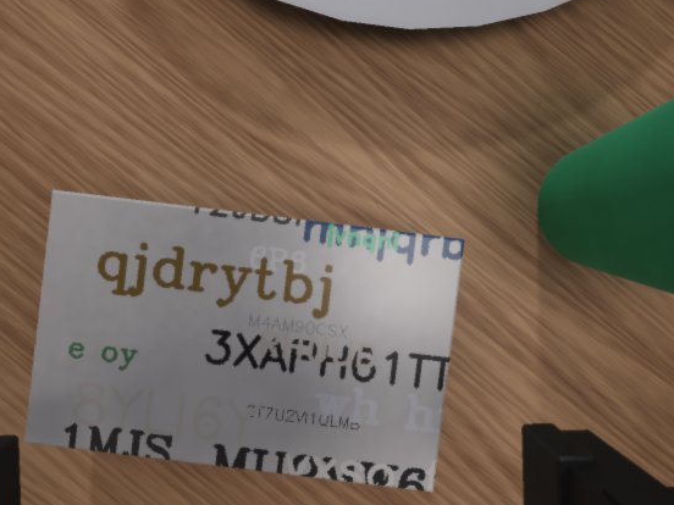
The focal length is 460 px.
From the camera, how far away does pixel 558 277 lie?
0.181 metres

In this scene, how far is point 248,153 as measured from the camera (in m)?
0.173

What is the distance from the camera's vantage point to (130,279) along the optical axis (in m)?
0.129

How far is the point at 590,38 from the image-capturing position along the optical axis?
177 millimetres

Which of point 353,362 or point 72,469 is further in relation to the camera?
point 72,469

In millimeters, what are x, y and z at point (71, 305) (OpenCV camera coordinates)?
(-76, 15, 129)

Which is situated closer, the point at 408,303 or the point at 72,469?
the point at 408,303

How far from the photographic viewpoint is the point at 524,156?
178 mm

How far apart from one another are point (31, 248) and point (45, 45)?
7.7 cm

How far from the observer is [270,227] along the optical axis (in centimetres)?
13.0

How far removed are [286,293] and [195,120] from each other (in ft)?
0.275

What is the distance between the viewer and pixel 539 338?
0.595ft

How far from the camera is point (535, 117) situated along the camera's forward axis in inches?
6.99

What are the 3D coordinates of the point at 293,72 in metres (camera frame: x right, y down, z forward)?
(-0.016, -0.068, 0.173)

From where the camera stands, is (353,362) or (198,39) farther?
(198,39)

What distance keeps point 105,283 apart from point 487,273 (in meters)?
0.133
